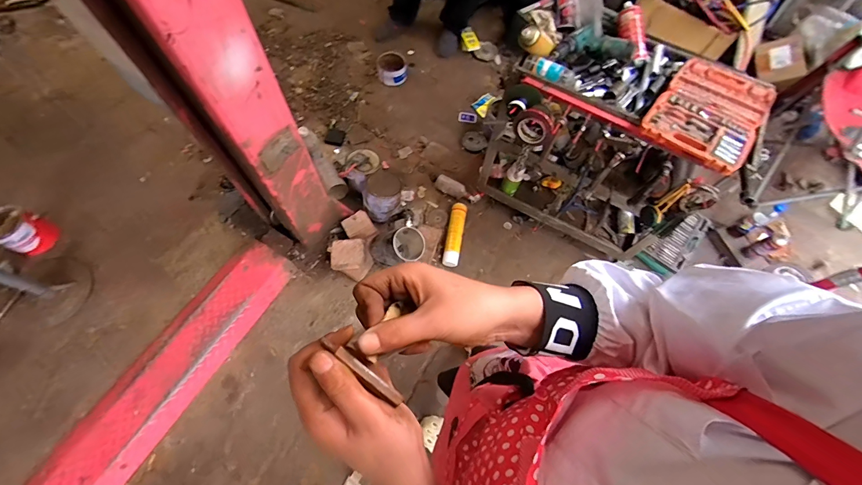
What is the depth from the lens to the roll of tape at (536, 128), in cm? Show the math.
Edges: (513, 124), (554, 124)
Physical size across the line of sight ~ 11.5 cm
Apparent size = 554 - 513 = 41 px
Focal length ~ 370 px
Depth = focal length * physical size / apparent size = 370 * 11.5 / 41 = 103.8 cm
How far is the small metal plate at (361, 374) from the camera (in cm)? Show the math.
Edges: (320, 338), (400, 405)
Physical size across the line of sight ~ 7.4 cm
Apparent size = sqrt((400 - 320)**2 + (405 - 338)**2) = 104 px
Depth = focal length * physical size / apparent size = 370 * 7.4 / 104 = 26.3 cm
